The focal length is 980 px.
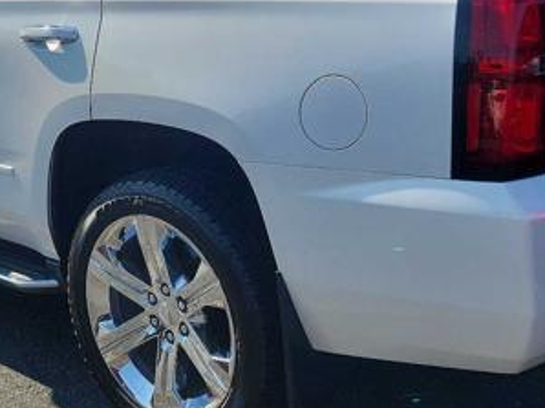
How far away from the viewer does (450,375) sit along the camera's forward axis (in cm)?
357

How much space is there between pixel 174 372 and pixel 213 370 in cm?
18

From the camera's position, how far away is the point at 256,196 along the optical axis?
2675 millimetres

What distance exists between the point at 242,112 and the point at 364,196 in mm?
423

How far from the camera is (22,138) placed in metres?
3.28

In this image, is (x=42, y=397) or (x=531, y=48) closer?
(x=531, y=48)

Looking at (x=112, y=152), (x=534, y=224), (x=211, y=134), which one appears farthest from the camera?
(x=112, y=152)

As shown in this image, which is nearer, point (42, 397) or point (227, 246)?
point (227, 246)

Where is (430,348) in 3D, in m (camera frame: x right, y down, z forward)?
(0.40, 0.36, 2.53)

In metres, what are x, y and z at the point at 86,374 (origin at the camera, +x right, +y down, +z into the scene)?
(-0.68, 0.62, 3.62)

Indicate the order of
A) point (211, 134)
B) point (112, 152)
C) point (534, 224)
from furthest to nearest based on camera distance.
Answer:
point (112, 152)
point (211, 134)
point (534, 224)

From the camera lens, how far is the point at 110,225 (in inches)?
121

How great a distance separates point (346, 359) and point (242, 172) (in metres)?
0.62

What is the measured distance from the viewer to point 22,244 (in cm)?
354

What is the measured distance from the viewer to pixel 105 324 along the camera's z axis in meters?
3.17

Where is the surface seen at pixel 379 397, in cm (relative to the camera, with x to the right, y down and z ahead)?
(36, 66, 342)

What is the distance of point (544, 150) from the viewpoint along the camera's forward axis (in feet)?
7.76

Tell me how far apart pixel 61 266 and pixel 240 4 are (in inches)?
49.1

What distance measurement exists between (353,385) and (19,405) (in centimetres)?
116

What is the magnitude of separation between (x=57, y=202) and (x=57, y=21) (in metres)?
0.63

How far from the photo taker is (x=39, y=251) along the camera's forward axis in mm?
3471

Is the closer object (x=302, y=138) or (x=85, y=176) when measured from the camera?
(x=302, y=138)

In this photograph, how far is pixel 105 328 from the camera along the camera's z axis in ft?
10.4
